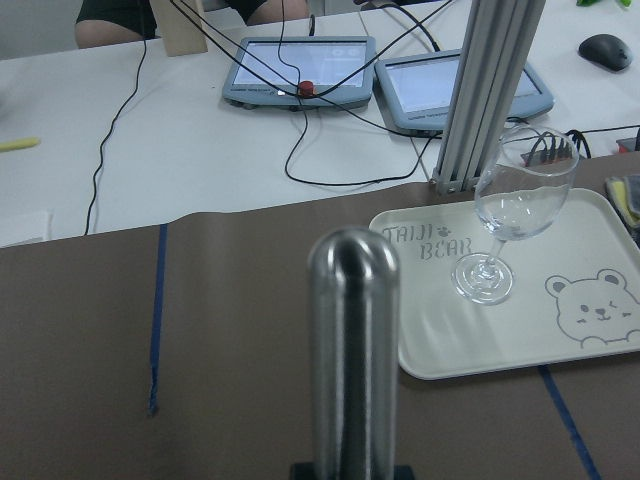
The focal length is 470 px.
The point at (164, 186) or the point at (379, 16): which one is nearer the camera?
The point at (164, 186) is the nearer one.

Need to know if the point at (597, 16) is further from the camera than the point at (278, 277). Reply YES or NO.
YES.

